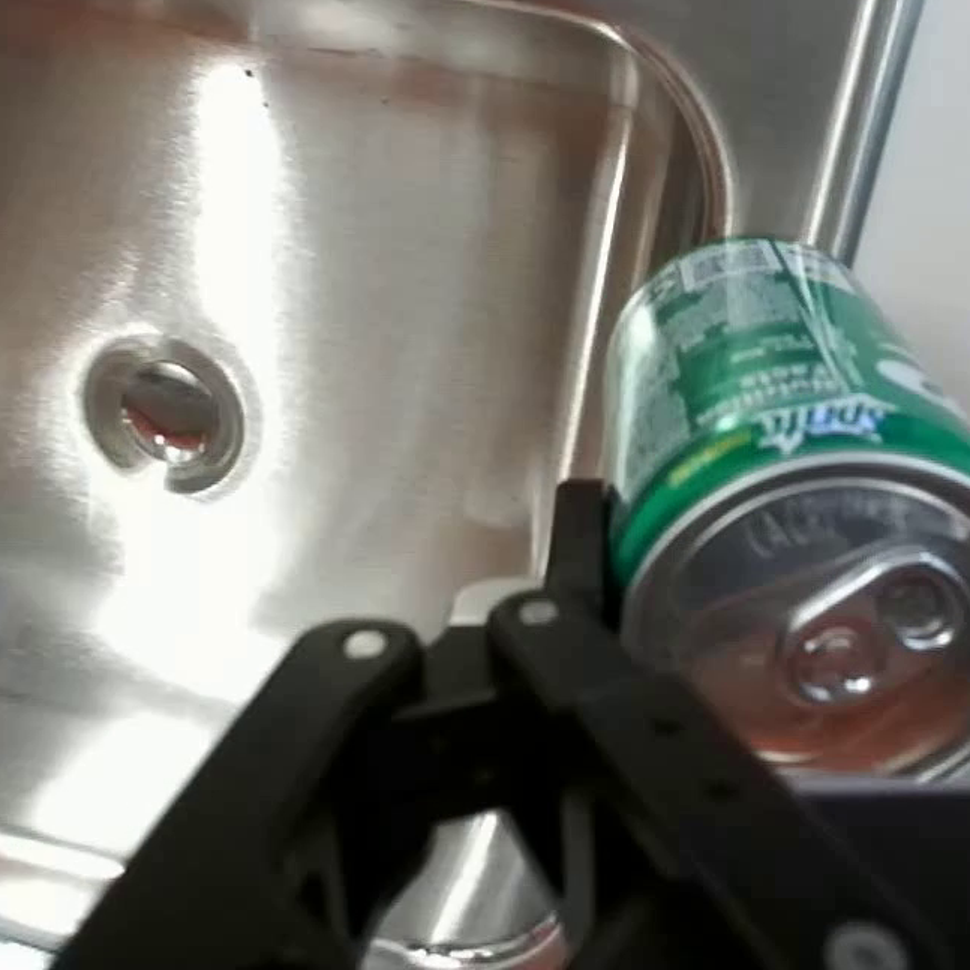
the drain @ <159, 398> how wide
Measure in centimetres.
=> Around 6.4 centimetres
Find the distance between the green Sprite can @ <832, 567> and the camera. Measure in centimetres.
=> Around 13.4 centimetres
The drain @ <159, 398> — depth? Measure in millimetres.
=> Around 423 millimetres
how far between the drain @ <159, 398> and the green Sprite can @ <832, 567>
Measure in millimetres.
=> Around 350 millimetres
